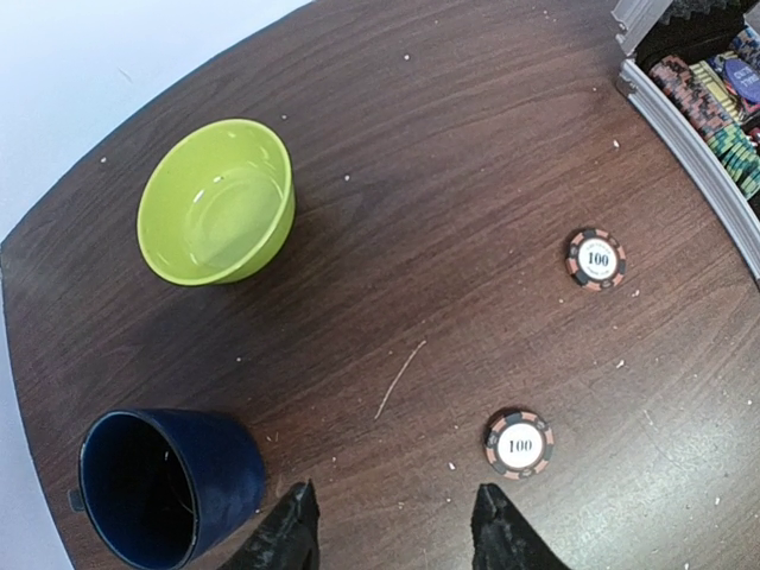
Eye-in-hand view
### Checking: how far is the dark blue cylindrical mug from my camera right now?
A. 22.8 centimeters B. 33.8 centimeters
A

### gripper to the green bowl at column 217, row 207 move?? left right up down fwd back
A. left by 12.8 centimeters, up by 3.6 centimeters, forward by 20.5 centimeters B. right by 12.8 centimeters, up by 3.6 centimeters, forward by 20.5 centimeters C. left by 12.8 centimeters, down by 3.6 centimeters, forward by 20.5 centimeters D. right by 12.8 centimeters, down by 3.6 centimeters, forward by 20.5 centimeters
A

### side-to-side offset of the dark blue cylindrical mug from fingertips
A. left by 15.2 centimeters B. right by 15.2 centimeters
A

